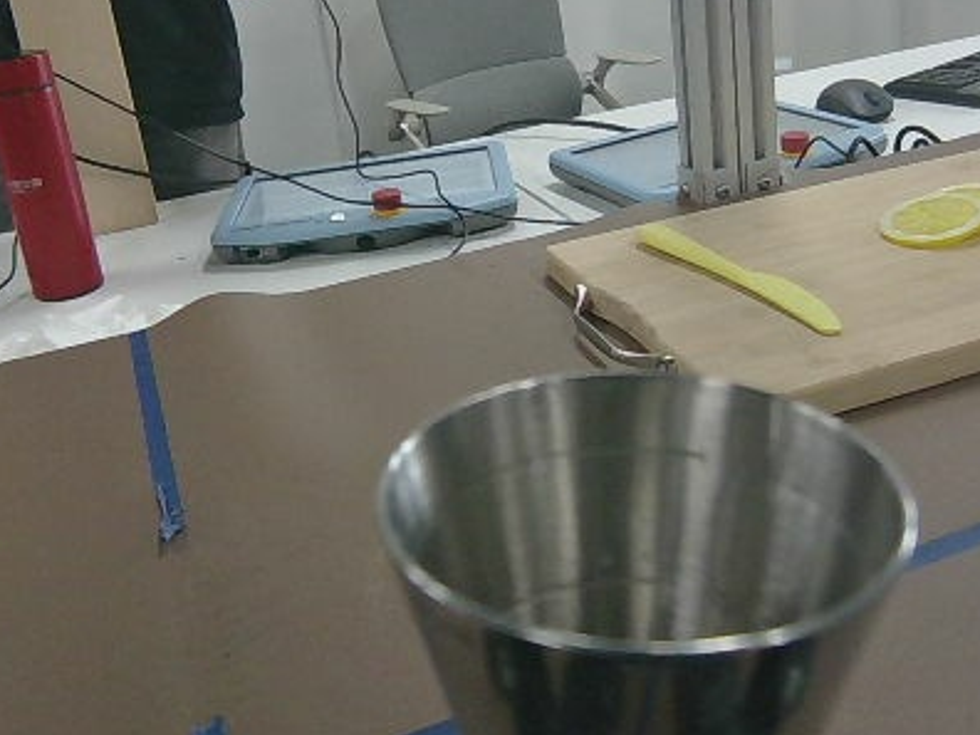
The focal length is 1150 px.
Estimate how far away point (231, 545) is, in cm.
45.7
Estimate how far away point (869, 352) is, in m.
0.513
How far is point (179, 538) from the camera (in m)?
0.465
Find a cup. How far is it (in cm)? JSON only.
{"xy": [602, 681], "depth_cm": 17.2}
